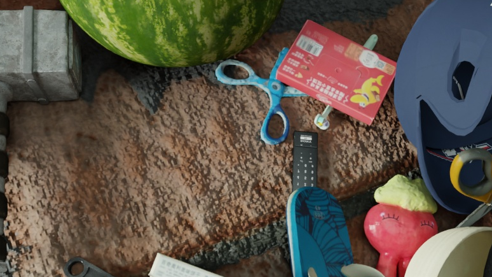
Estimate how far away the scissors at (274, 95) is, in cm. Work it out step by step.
Edge pixels: (225, 60), (285, 140)
Actual span across the view ≈ 12.3 cm
Span in the image = √((285 − 225)² + (140 − 60)²) = 100 px
Focal length ≈ 580 px
Distance = focal length × actual span ÷ span in the image = 580 × 12.3 ÷ 100 = 71.3 cm
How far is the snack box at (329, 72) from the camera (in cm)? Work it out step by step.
Edge pixels: (290, 47), (386, 93)
Actual span across the view ≈ 13.3 cm
Span in the image = √((386 − 290)² + (93 − 47)²) = 106 px
Distance = focal length × actual span ÷ span in the image = 580 × 13.3 ÷ 106 = 72.8 cm
